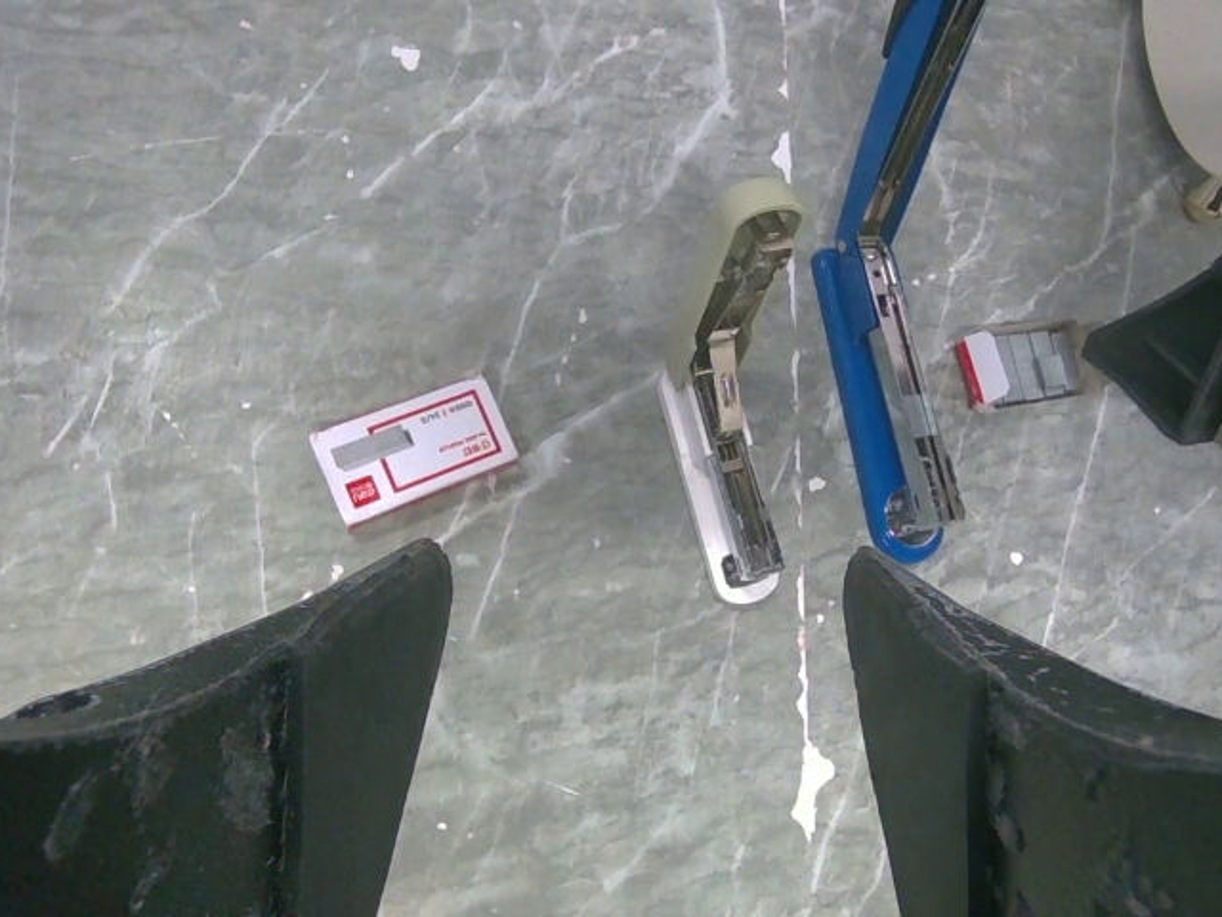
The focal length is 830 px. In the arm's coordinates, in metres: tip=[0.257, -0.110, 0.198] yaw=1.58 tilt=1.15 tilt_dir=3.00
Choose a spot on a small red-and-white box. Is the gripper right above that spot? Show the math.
Small red-and-white box: at (424, 444)
Where the gripper would land: (506, 614)
Offset right in the picture ≈ -0.036 m
Offset up in the picture ≈ 0.062 m
Picture right, in the arm's axes = (cos(yaw), sin(yaw)) = (cos(1.58), sin(1.58)) = (-0.009, 1.000)
Picture up, in the arm's axes = (-sin(yaw), cos(yaw)) = (-1.000, -0.009)
Move = offset right × picture right + offset up × picture up = -0.036 × (-0.009, 1.000) + 0.062 × (-1.000, -0.009) = (-0.062, -0.037) m
Goal = tip + move = (0.257, -0.110) + (-0.062, -0.037) = (0.195, -0.147) m
Distance to move = √((-0.062)² + (-0.037)²) = 0.072 m
Lined up (within 0.02 m)? 0.072 ≥ 0.02, so no
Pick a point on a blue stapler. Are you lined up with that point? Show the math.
Blue stapler: at (902, 459)
Where the gripper would land: (506, 614)
Offset right in the picture ≈ 0.169 m
Offset up in the picture ≈ 0.072 m
Picture right, in the arm's axes = (cos(yaw), sin(yaw)) = (cos(1.58), sin(1.58)) = (-0.009, 1.000)
Picture up, in the arm's axes = (-sin(yaw), cos(yaw)) = (-1.000, -0.009)
Move = offset right × picture right + offset up × picture up = 0.169 × (-0.009, 1.000) + 0.072 × (-1.000, -0.009) = (-0.074, 0.168) m
Goal = tip + move = (0.257, -0.110) + (-0.074, 0.168) = (0.183, 0.058) m
Distance to move = √((-0.074)² + 0.168²) = 0.184 m
Lined up (within 0.02 m)? 0.184 ≥ 0.02, so no
